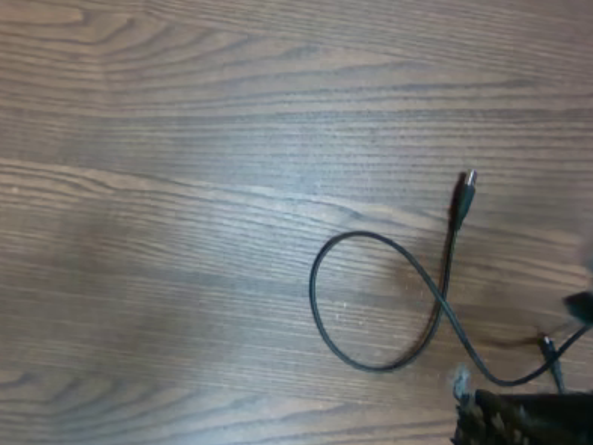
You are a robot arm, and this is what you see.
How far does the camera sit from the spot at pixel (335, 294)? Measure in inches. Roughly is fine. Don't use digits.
Sixteen inches
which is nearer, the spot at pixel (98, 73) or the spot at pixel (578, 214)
The spot at pixel (98, 73)
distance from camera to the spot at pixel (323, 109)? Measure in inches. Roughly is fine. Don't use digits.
Sixteen inches
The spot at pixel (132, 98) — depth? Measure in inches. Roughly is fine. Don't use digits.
Fifteen inches
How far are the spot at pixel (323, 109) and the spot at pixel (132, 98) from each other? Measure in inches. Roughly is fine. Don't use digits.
Six inches
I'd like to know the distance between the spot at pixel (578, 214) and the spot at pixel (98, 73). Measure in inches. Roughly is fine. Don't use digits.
Sixteen inches
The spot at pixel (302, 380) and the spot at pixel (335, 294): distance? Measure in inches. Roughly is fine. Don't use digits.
Three inches
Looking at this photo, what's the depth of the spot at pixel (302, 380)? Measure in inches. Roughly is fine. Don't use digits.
Sixteen inches
